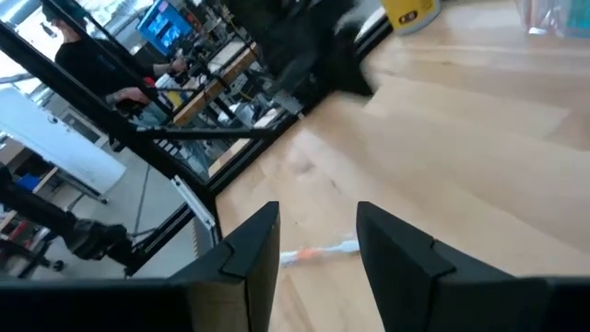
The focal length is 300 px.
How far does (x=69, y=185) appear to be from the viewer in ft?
17.113

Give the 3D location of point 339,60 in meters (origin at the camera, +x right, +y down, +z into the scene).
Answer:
(0.058, -0.129, 0.375)

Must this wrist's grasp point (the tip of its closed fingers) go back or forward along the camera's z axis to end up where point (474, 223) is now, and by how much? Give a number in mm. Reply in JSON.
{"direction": "forward", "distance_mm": 199}

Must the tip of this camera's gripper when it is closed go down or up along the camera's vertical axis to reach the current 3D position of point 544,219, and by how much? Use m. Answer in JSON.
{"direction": "down", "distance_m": 0.032}

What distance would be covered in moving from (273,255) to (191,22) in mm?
3445

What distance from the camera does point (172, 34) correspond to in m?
3.039

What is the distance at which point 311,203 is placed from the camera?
19.58 inches

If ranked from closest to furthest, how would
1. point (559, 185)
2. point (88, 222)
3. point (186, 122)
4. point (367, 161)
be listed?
point (559, 185)
point (367, 161)
point (88, 222)
point (186, 122)

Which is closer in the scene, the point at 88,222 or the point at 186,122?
the point at 88,222

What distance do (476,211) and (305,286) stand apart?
22.2 cm

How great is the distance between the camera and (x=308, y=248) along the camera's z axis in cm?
43.3

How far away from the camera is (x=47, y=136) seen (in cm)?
478.2

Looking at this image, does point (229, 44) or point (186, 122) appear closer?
point (186, 122)

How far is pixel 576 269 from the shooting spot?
0.235 metres

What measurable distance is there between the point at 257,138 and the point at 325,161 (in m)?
0.240

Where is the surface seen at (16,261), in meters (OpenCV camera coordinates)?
(-3.365, 1.193, 3.611)

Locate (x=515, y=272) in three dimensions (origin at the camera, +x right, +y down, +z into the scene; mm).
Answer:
(194, 95, 258)

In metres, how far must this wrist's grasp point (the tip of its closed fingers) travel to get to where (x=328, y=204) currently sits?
0.364

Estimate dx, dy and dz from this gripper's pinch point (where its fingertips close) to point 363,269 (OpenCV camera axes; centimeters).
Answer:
(7.3, 10.7, 24.4)

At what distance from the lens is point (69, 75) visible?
0.573 m

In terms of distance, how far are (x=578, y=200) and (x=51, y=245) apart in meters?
5.212

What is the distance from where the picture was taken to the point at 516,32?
45.6 centimetres

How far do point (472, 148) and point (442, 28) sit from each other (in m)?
0.351

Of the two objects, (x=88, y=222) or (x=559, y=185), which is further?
(x=88, y=222)

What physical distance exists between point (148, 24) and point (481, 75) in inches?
132.31

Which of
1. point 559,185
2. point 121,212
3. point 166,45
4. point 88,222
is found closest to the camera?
point 559,185

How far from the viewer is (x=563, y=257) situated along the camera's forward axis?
0.244m
